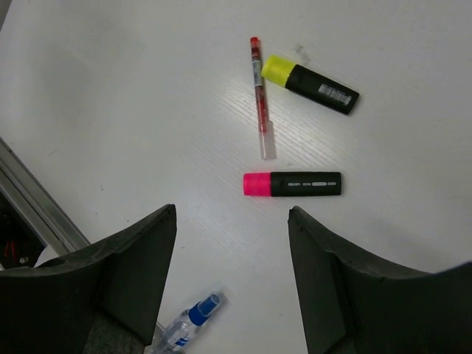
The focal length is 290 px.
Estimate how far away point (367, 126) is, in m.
0.288
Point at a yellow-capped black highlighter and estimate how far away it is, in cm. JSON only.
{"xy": [284, 73], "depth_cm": 30.7}
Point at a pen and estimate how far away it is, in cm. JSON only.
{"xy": [266, 136], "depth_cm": 33.0}
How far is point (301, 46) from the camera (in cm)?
31.6
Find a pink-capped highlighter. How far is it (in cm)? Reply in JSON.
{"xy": [266, 184], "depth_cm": 31.4}
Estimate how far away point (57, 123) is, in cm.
47.6
